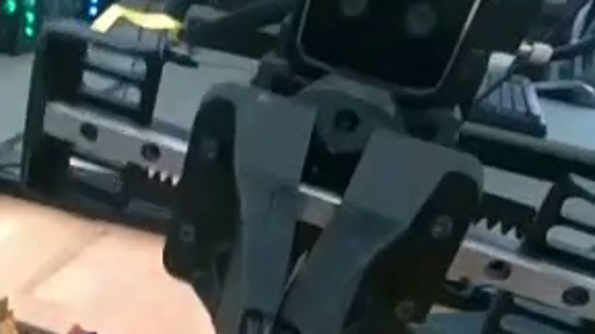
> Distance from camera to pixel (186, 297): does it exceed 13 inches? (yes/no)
Yes
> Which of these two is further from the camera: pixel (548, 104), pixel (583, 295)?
Pixel (548, 104)
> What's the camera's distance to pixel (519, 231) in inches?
7.8 inches
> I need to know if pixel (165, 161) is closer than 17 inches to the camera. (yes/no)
Yes
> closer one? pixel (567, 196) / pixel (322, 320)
Pixel (322, 320)
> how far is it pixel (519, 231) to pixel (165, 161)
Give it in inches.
4.0 inches
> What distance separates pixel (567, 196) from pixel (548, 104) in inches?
47.7 inches
